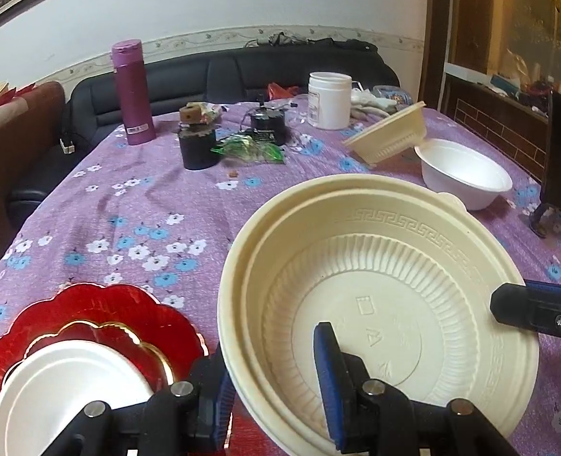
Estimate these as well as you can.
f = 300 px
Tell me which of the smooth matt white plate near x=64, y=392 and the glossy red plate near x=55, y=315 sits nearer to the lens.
the smooth matt white plate
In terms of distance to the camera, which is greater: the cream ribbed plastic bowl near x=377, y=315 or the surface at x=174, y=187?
the surface at x=174, y=187
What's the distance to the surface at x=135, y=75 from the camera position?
around 47.7 cm
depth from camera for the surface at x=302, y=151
around 46.2 cm
